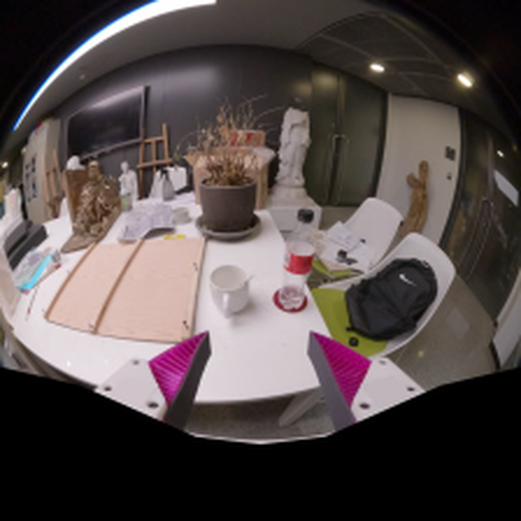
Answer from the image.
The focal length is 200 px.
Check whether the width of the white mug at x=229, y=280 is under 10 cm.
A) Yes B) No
A
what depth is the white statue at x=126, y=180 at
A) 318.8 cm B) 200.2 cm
B
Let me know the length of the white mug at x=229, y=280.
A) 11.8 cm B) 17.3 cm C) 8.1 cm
A
